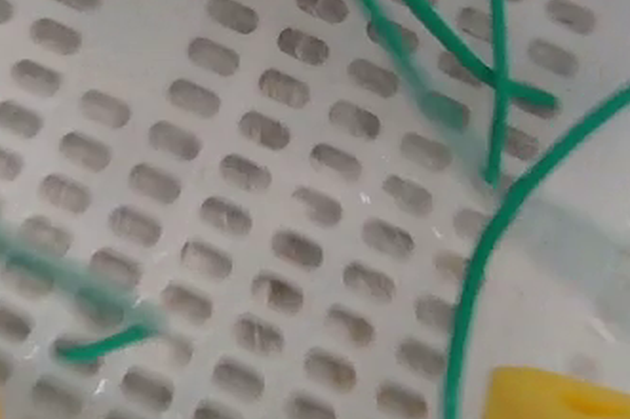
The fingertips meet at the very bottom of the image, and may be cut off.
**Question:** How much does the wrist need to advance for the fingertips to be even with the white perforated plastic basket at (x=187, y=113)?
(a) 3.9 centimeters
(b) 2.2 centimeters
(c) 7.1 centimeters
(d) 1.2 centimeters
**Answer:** (c)

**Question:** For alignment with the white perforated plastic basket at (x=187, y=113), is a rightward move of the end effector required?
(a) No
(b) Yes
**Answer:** (a)

